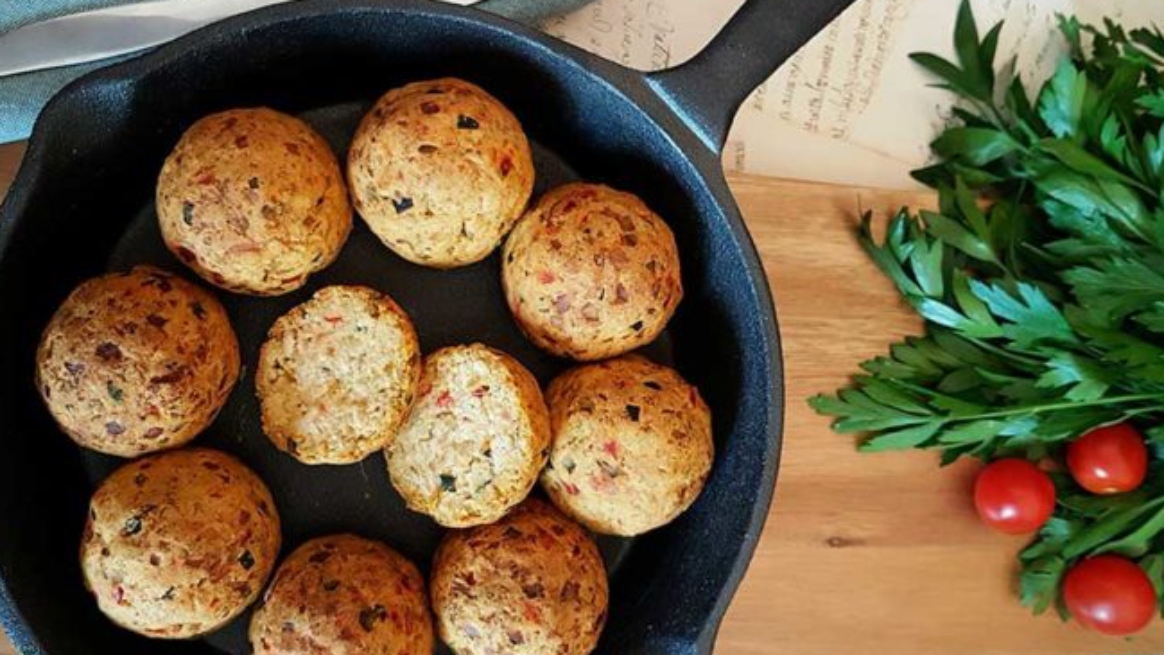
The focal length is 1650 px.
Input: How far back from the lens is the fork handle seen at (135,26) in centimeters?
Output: 51.4 cm
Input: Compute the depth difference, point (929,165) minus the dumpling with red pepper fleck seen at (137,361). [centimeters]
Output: 12.7 cm
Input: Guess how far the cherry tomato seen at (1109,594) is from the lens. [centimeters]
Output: 56.9 cm
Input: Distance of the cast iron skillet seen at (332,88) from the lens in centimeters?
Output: 52.9 cm
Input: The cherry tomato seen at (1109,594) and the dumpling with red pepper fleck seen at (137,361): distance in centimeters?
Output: 33.7 cm
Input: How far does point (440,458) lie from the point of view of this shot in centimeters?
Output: 49.7 cm
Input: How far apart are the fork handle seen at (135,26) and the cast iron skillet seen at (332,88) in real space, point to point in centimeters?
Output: 6.4 cm
